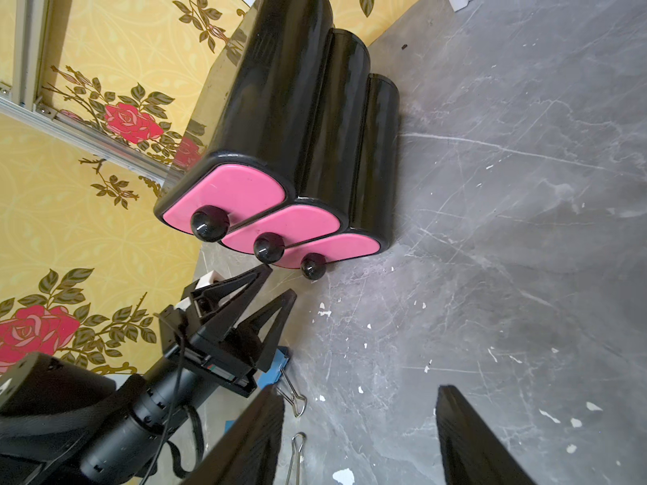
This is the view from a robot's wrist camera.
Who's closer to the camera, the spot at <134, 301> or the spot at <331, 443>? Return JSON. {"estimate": "spot at <331, 443>"}
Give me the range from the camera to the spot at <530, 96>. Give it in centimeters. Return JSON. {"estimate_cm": 22.7}
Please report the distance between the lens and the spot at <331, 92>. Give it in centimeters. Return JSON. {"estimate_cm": 26.3}
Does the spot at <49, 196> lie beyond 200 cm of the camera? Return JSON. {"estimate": false}
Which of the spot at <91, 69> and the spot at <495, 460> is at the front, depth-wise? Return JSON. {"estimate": "spot at <495, 460>"}
